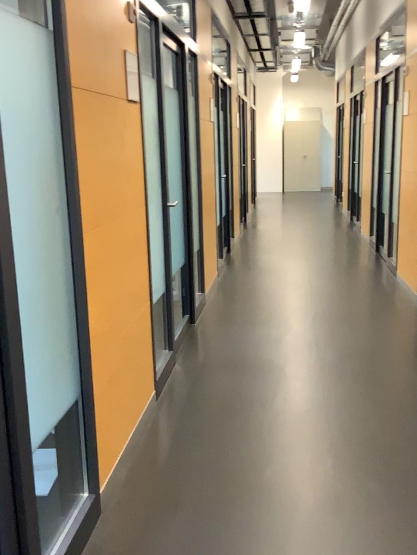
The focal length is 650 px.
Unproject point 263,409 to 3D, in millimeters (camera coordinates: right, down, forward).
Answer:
(292, 699, 3412)

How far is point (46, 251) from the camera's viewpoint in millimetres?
2072

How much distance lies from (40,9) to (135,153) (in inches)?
36.2

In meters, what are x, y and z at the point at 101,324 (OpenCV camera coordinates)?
(-0.41, 0.18, 2.50)

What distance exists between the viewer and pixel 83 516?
2318 millimetres

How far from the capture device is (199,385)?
3.82m

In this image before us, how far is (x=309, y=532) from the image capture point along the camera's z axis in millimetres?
2319

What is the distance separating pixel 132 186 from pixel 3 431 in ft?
4.78

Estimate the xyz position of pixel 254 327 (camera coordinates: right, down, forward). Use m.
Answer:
(0.35, 0.38, 4.92)

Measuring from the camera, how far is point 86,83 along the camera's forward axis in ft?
7.69

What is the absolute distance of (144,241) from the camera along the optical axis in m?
3.23

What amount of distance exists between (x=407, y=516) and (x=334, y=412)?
964 mm

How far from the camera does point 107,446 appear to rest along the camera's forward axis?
2.58m

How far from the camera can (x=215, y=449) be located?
9.79 feet

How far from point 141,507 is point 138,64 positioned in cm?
207

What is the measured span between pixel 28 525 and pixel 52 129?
4.00 feet

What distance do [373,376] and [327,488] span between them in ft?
4.41

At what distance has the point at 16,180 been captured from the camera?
1.76 m
